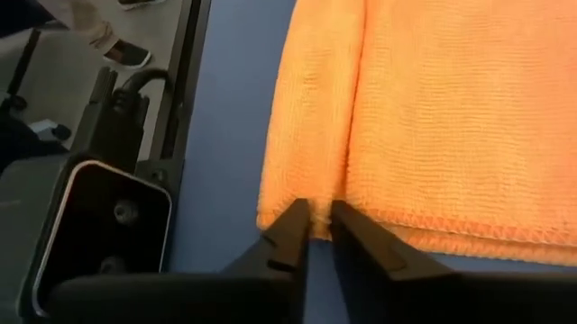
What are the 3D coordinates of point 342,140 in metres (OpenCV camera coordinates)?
(0.020, -0.009, 0.112)

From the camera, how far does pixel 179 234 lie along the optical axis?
126mm

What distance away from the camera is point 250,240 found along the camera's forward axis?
11.9cm

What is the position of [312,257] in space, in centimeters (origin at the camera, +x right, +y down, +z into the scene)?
(0.8, 3.6, 11.1)

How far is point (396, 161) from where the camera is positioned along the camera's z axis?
0.107 m

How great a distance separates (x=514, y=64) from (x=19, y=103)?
1761 mm

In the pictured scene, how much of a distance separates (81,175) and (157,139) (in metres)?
0.064

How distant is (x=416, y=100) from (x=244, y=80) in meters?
0.083

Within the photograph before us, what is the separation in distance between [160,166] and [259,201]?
0.185 feet

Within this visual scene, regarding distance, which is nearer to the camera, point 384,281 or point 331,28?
point 384,281

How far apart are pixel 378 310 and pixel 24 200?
0.319ft

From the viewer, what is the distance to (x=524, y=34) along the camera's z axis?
0.116 metres

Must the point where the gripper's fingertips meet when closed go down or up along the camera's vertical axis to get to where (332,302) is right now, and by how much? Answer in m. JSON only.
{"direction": "down", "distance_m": 0.031}

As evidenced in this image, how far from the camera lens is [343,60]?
0.123 meters

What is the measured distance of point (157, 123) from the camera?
151 millimetres

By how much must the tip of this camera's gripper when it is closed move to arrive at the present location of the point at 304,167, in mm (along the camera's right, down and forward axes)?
(-5, -17, 1)

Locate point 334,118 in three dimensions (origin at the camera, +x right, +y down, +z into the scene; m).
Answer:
(0.018, -0.018, 0.115)

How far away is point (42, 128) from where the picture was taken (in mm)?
1095

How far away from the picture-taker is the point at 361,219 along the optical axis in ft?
0.286

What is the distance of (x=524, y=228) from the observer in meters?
0.094

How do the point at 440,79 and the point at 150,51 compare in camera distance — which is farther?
the point at 150,51

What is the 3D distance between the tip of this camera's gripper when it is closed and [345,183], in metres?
0.015

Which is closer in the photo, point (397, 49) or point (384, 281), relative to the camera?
point (384, 281)

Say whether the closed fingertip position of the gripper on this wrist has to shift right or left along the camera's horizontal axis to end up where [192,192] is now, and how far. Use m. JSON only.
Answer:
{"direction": "left", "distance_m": 0.055}

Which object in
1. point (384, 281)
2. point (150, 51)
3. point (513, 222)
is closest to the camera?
point (384, 281)

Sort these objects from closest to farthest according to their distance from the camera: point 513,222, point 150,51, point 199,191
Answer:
point 513,222, point 199,191, point 150,51

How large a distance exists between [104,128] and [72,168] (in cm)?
3.0
